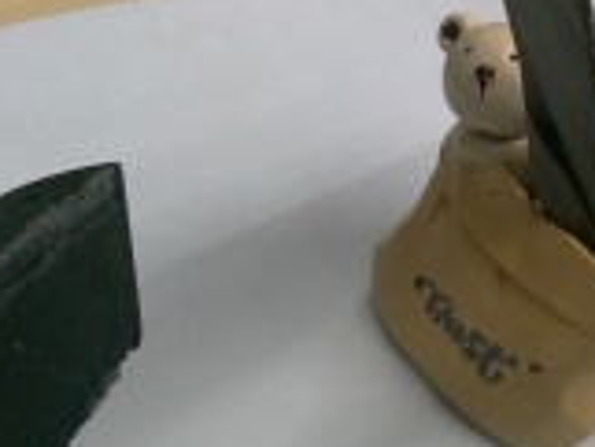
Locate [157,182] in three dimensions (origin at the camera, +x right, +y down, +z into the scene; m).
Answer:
(-0.041, -0.013, 0.258)

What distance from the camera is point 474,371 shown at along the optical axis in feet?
0.654

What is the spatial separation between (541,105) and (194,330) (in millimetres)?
125

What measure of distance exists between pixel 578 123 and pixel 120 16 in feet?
0.757

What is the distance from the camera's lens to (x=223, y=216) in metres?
0.254

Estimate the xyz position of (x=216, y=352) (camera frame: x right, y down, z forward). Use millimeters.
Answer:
(-20, 33, 224)

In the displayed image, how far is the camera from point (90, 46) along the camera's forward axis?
29.7cm

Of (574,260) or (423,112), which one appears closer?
(574,260)

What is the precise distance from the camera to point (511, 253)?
17.3cm

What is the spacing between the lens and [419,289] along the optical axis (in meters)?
0.205

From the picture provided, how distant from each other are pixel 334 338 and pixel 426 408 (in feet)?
0.105

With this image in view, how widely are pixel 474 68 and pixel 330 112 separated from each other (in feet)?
0.429

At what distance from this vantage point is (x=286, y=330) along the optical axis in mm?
230

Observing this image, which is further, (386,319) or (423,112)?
(423,112)

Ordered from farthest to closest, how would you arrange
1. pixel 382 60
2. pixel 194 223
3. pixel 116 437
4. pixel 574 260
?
1. pixel 382 60
2. pixel 194 223
3. pixel 116 437
4. pixel 574 260

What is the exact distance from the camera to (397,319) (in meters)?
0.219

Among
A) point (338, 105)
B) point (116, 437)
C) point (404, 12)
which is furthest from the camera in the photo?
point (404, 12)

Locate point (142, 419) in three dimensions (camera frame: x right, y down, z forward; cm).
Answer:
(-3.6, 4.6, 21.0)

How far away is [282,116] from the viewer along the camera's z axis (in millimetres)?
287

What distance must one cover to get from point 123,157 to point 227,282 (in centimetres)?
5.7

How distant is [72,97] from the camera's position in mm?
279

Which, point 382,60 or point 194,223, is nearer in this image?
point 194,223

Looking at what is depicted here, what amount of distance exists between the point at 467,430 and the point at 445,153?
79 mm
